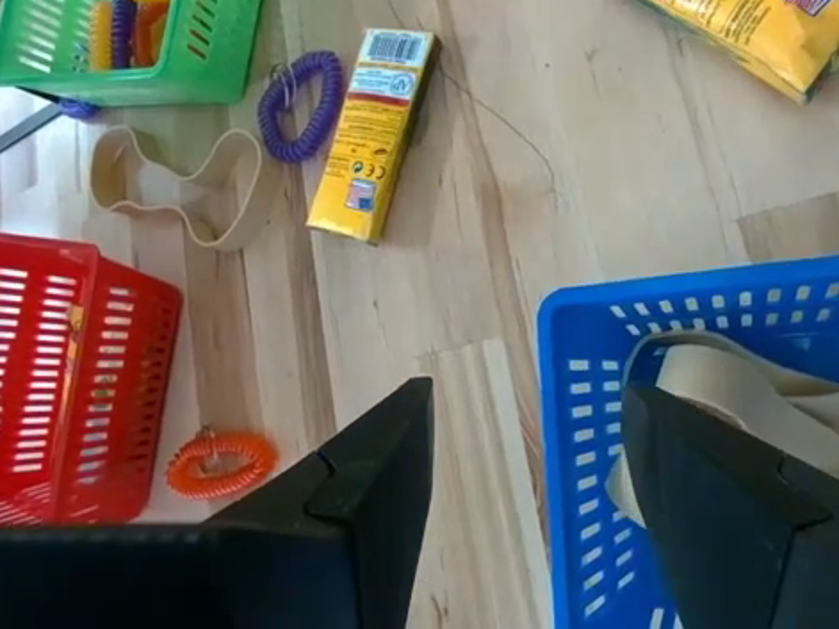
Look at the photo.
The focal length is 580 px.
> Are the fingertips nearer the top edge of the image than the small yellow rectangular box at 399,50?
No
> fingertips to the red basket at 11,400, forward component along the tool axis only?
19.3 cm
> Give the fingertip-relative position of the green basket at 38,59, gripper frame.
26.6 cm to the left, 8.1 cm up, 26.8 cm forward
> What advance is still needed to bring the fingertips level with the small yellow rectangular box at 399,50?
18.2 cm
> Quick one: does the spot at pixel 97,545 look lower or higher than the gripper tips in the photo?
Lower
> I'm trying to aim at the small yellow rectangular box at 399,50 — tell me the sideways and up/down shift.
4.3 cm to the left, 7.7 cm up
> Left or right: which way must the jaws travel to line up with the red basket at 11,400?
Left
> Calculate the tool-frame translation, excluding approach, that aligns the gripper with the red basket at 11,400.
27.6 cm to the left, 10.4 cm down
